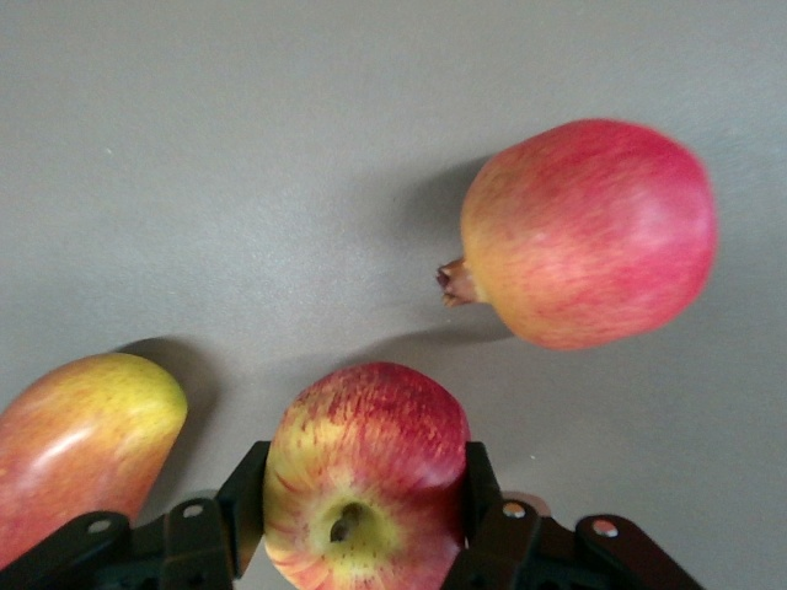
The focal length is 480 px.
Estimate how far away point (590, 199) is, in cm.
12.6
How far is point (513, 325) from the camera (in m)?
0.15
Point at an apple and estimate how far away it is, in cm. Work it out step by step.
Position in the image: (364, 470)
Endpoints: (264, 476), (462, 476)
Size in pixels = 462 - 264 = 198 px
Physical size: about 5.6 cm
Depth = focal length * physical size / size in pixels = 480 * 5.6 / 198 = 13.6 cm
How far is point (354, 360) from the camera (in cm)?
20.5
